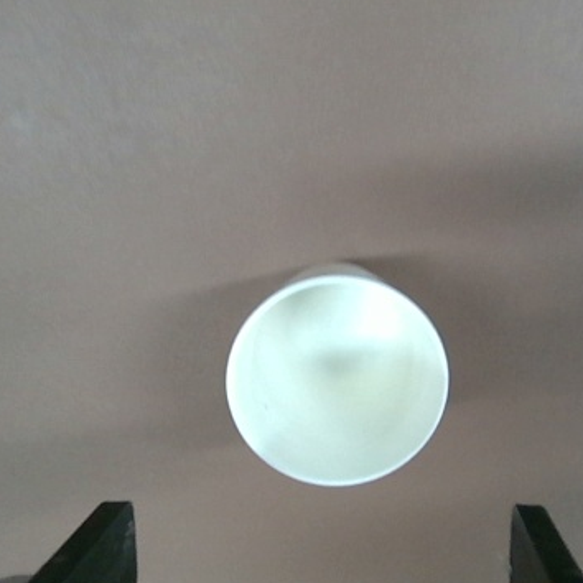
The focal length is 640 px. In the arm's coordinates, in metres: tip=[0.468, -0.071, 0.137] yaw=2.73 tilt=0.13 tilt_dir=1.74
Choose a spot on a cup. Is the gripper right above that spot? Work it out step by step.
Cup: pixel (340, 376)
Where the gripper would land: (318, 367)
Error right in the picture ≈ 0.011 m
Error up in the picture ≈ -0.005 m
Picture right, in the arm's axes = (cos(yaw), sin(yaw)) = (cos(2.73), sin(2.73)) = (-0.916, 0.400)
Picture up, in the arm's axes = (-sin(yaw), cos(yaw)) = (-0.400, -0.916)
Move = error right * picture right + error up * picture up = 0.011 * (-0.916, 0.400) + (-0.005) * (-0.400, -0.916) = (-0.008, 0.009) m
Goal = tip + move = (0.468, -0.071) + (-0.008, 0.009) = (0.460, -0.062) m
Length of the move = sqrt((-0.008)^2 + 0.009^2) = 0.012 m
Lined up (within 0.02 m)? 0.012 < 0.02, so yes
